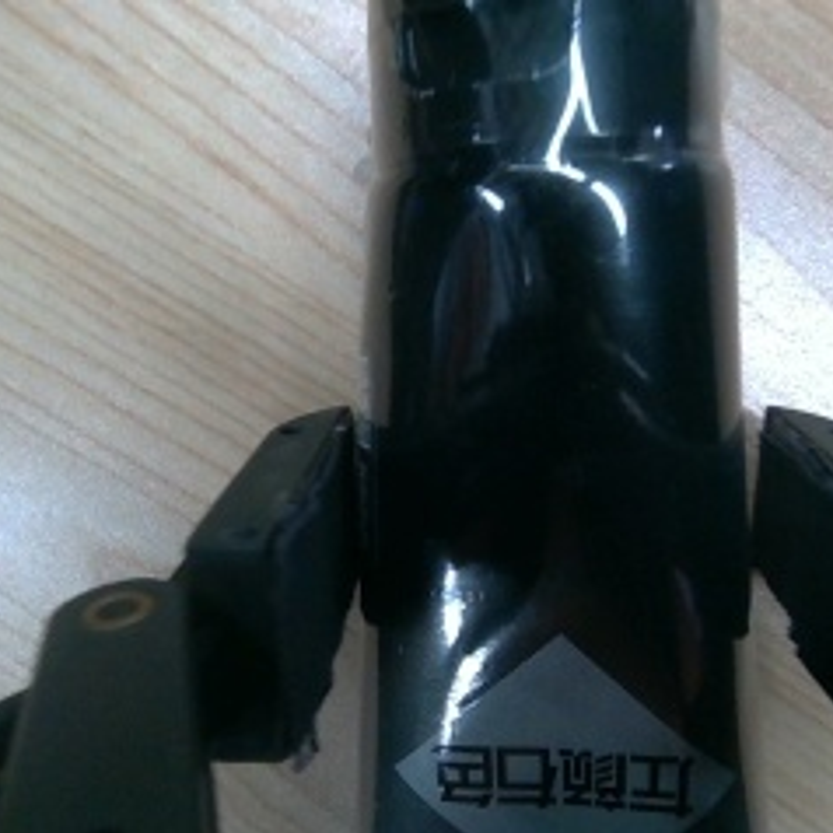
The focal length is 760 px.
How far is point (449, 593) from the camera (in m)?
0.075
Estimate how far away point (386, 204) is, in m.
0.074
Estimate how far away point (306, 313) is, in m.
0.108
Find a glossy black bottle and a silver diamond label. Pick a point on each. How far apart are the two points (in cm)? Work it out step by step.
Glossy black bottle: pixel (551, 428), depth ≈ 7.2 cm
Silver diamond label: pixel (558, 761), depth ≈ 7.4 cm
Difference in the image plane ≈ 3.3 cm
Depth difference = 7.4 − 7.2 = 0.2 cm
Total distance = √(difference in the image plane² + depth difference²) = √(3.3² + 0.2²) = 3.3 cm
